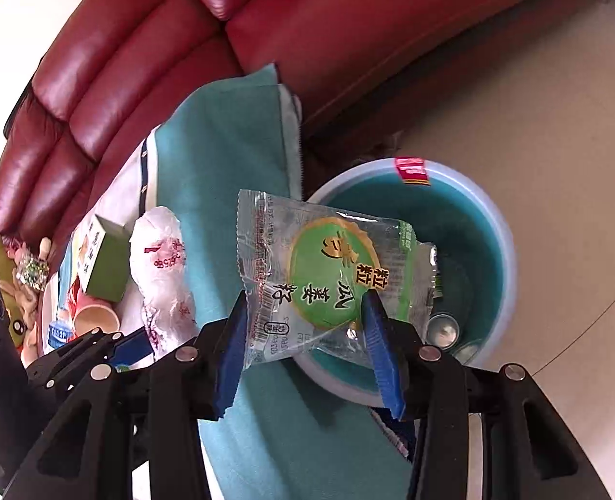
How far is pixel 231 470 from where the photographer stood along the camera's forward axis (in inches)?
8.26

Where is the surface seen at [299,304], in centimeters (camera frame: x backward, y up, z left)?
(-11.6, -2.2, 0.3)

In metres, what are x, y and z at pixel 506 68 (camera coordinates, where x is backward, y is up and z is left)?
(-0.597, 0.512, -0.585)

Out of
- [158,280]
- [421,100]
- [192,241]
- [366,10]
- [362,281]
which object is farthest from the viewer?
[421,100]

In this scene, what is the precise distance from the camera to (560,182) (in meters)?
0.490

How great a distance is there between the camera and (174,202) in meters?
0.346

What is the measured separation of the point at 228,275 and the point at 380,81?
42.4 cm

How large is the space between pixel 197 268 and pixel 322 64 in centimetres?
37.0

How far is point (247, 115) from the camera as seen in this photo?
444 mm

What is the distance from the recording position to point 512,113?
1.894 feet

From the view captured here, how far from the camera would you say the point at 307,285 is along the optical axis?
4.60 inches

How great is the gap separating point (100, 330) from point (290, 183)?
368 mm

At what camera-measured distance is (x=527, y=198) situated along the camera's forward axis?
1.740ft

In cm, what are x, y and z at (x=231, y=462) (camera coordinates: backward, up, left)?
(-21.3, -19.4, 6.8)

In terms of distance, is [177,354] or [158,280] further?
[158,280]

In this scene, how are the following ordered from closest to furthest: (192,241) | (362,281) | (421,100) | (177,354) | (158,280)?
(177,354)
(362,281)
(158,280)
(192,241)
(421,100)

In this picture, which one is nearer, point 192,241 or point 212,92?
point 192,241

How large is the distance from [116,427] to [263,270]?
81 millimetres

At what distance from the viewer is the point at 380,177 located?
0.945ft

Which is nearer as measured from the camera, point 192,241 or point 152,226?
point 152,226

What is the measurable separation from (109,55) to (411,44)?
37.79 inches

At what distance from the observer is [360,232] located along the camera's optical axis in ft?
0.411

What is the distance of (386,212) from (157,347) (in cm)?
28.1
